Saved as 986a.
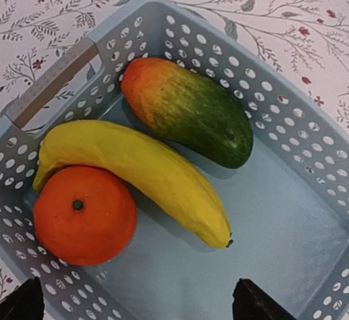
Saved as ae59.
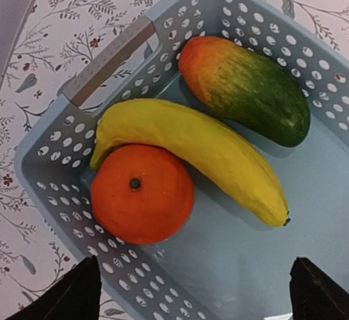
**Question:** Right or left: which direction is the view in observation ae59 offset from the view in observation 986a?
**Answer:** Left

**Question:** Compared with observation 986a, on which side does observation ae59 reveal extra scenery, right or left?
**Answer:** Left

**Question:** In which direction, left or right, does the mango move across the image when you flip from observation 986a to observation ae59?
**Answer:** Right

